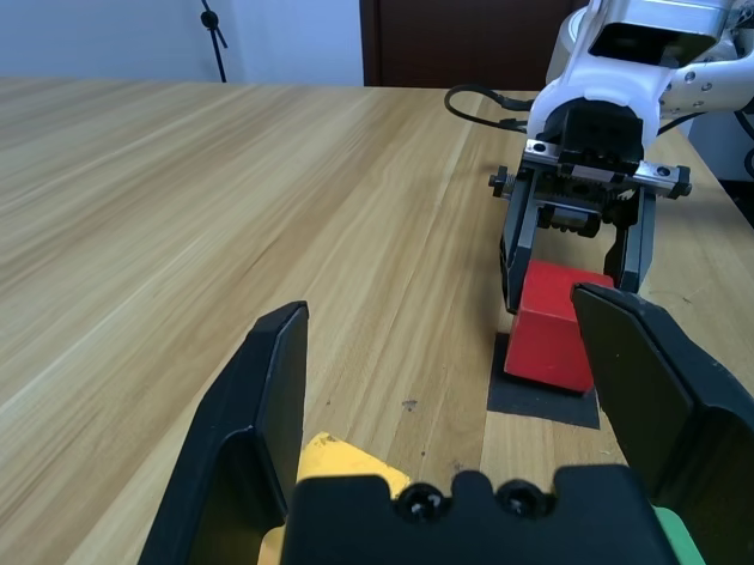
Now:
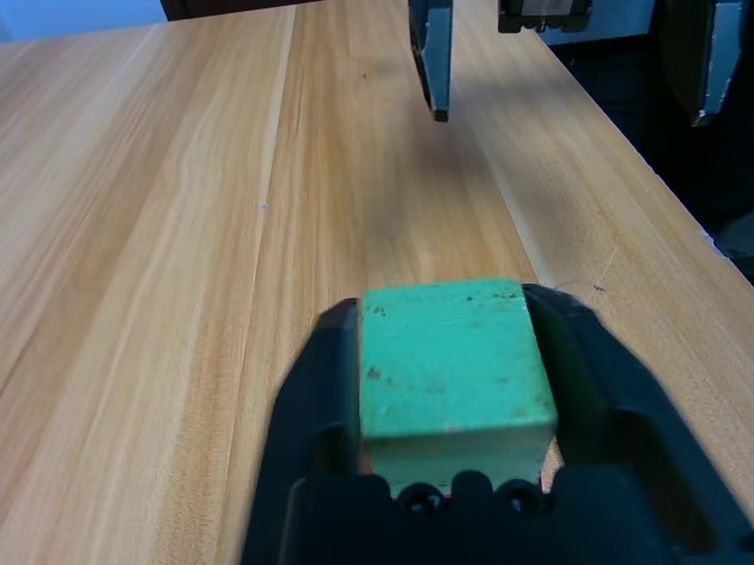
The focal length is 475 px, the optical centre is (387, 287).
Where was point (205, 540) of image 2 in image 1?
[370, 357]
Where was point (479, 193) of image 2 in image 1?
[604, 228]
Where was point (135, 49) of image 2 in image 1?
[360, 101]
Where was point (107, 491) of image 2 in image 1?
[313, 321]
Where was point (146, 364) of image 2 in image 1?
[345, 268]
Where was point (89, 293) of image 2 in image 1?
[313, 226]
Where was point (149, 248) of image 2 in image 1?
[355, 211]
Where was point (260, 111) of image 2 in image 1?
[445, 151]
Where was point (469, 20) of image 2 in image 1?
hidden
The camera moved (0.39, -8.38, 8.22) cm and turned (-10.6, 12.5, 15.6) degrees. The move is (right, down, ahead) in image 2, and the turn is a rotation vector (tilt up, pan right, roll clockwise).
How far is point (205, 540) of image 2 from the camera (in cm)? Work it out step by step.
Same point in image 1: (370, 357)
Lens distortion: small
With the camera's turn undone = (370, 357) rotated by (10.6, -12.5, -15.6) degrees = (274, 286)
Disparity in y = 286 - 540 = -254 px
Pixels from centre = 286 - 287 = -1 px
Depth = (focal length * move down - pixels from centre * move ahead) / disparity = (475 * (-8.38) - (-1) * 8.22) / (-254) = (-3980.5 - (-8.22)) / (-254) = -3972.28 / (-254) = 15.6 cm
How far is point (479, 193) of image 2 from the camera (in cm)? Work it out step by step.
Same point in image 1: (604, 228)
Lens distortion: small
With the camera's turn undone = (604, 228) rotated by (10.6, -12.5, -15.6) degrees = (462, 101)
Disparity in y = 101 - 193 = -92 px
Pixels from centre = 101 - 287 = -186 px
Depth = (focal length * move down - pixels from centre * move ahead) / disparity = (475 * (-8.38) - (-186) * 8.22) / (-92) = (-3980.5 - (-1528.92)) / (-92) = -2451.58 / (-92) = 26.6 cm
